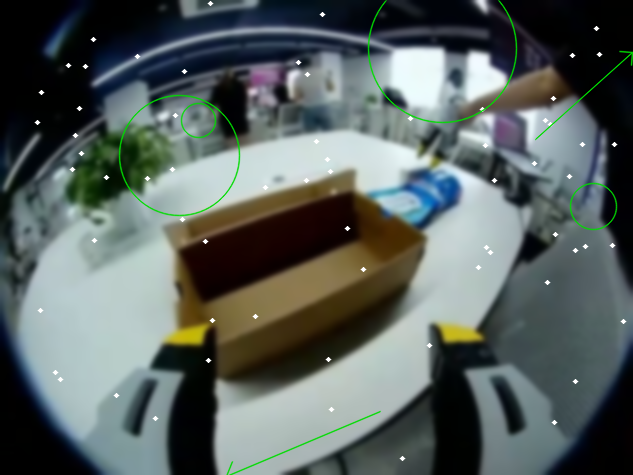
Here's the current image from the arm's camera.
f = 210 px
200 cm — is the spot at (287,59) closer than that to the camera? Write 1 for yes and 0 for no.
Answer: 0
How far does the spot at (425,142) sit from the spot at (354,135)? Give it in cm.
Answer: Close to 71.8 cm.
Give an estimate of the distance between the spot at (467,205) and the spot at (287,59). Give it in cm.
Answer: Somewhere around 716.2 cm.
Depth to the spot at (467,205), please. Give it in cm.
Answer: About 48.0 cm from the camera.
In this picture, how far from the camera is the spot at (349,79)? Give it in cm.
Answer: About 540.9 cm from the camera.
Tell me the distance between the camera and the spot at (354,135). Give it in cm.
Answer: The depth is 111.4 cm.
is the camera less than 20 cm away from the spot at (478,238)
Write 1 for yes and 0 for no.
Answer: 0
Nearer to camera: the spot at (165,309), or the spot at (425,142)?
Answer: It looks like the spot at (165,309) is nearer.
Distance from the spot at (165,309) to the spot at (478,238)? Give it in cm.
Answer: Straight line: 61.2 cm.
